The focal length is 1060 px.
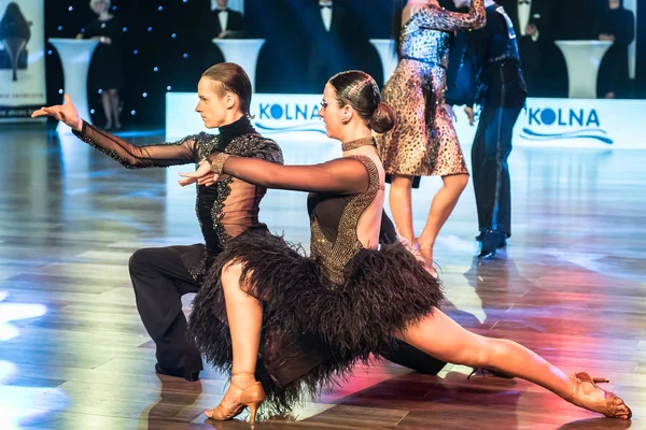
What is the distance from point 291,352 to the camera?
10.7 ft

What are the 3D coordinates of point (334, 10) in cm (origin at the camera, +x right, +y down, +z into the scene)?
(18, -329, 1706)

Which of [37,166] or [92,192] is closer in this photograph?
[92,192]

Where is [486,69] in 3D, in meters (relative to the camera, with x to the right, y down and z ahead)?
(0.94, -0.84, 6.14)

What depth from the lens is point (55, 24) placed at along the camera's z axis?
17.8 metres

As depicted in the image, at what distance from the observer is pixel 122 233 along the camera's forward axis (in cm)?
671

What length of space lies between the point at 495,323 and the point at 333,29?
43.2 feet

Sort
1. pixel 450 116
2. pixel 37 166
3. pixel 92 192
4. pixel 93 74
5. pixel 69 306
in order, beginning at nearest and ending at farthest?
pixel 69 306 → pixel 450 116 → pixel 92 192 → pixel 37 166 → pixel 93 74

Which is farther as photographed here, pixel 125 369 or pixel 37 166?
pixel 37 166

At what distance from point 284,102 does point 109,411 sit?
11.1 meters

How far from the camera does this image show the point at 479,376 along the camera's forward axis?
146 inches

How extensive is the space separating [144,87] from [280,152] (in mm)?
15061

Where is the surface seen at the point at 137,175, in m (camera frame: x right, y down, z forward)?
(-1.77, -0.37, 10.14)

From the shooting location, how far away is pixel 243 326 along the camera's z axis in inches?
125

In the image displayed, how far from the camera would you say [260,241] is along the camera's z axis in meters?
3.27

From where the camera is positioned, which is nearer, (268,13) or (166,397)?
(166,397)

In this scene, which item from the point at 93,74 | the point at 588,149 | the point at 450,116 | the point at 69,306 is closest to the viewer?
the point at 69,306

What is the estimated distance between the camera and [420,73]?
18.0ft

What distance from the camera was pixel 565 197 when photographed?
8.42m

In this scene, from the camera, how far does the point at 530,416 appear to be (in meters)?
3.27

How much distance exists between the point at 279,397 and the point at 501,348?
2.27 ft

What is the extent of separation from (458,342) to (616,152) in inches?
383

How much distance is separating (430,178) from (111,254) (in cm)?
491
